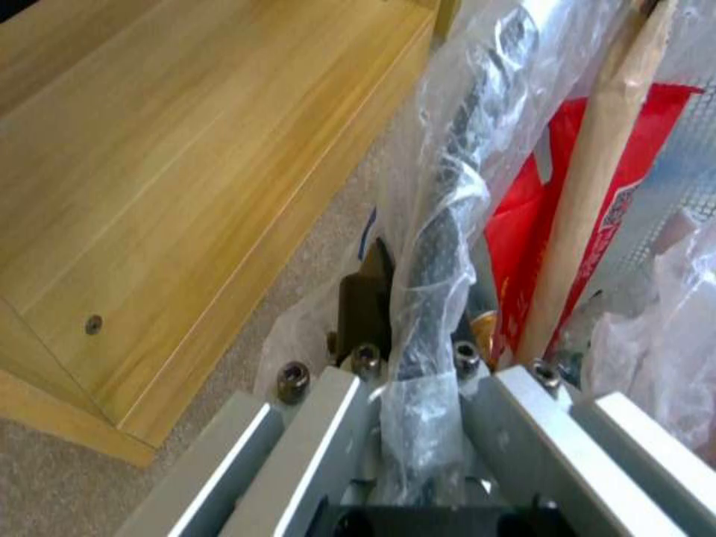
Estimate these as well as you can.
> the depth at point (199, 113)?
16.0 inches
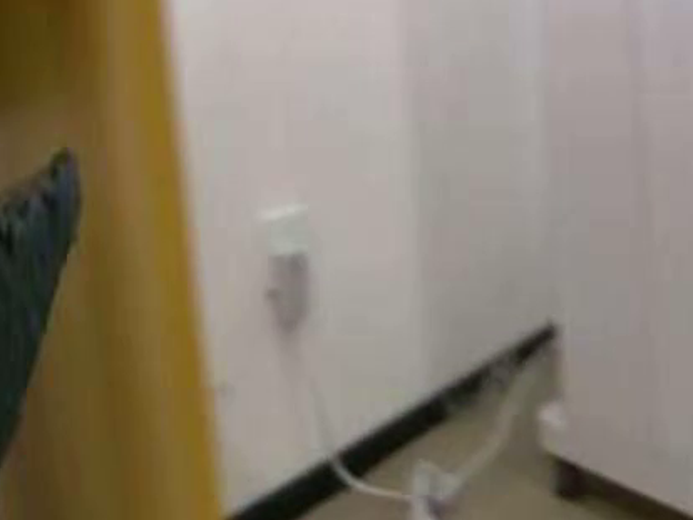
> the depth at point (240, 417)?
52.1 inches
